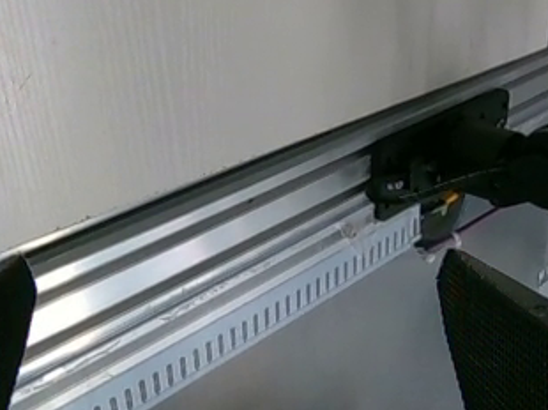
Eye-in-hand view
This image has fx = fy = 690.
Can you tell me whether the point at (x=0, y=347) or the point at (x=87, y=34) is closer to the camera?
point at (x=0, y=347)
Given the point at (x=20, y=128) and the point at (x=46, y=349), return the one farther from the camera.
point at (x=46, y=349)
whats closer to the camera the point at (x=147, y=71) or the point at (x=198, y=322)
point at (x=147, y=71)
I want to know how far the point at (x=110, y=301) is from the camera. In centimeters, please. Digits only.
41.2
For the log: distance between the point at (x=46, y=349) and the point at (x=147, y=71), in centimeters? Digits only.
16.7
